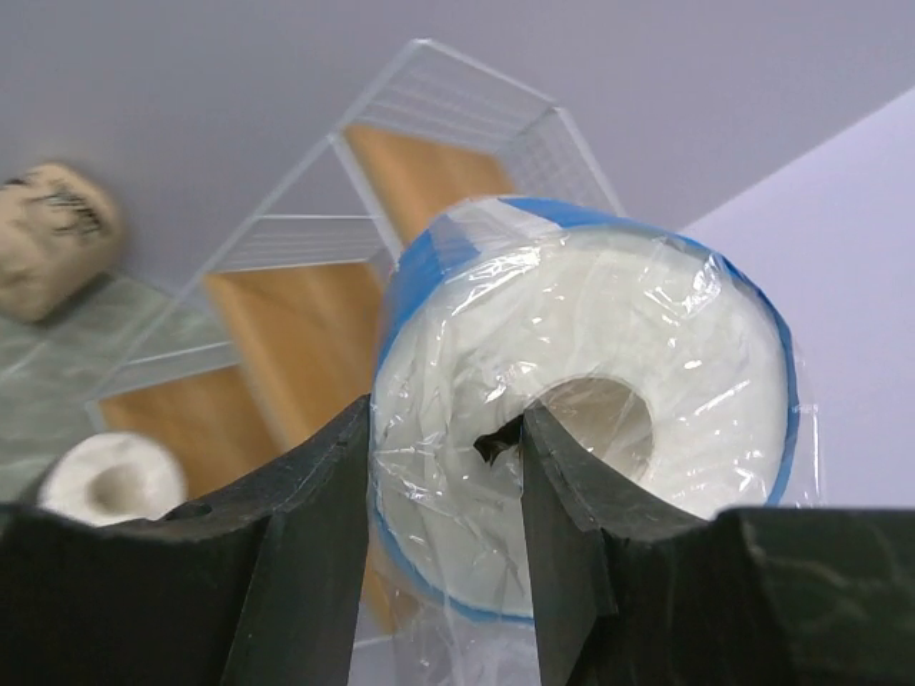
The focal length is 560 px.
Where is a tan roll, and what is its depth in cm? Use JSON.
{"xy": [62, 227], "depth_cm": 50.7}
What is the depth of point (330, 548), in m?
0.090
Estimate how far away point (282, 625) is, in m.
0.069
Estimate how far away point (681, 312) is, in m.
0.144
